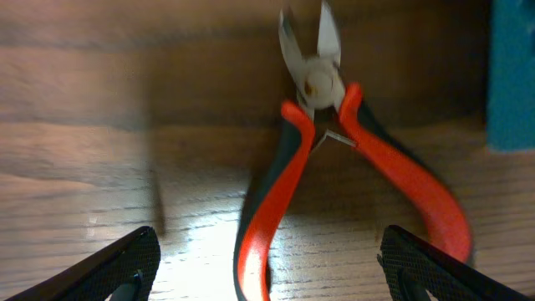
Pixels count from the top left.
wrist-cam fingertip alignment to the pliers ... Right 2cm, up 5cm.
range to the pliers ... 9cm.
